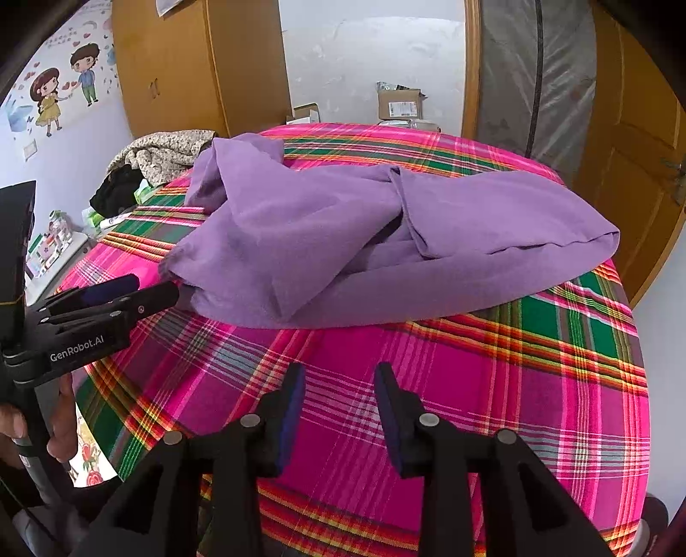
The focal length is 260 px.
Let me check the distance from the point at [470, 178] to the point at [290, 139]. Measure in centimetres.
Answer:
41 centimetres
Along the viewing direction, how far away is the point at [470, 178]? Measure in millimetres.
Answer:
271 millimetres
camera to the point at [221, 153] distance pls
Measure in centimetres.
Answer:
22 centimetres
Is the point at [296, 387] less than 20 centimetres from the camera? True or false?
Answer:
true
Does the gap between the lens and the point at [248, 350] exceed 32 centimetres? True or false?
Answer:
false
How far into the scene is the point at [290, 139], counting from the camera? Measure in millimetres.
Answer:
500 millimetres
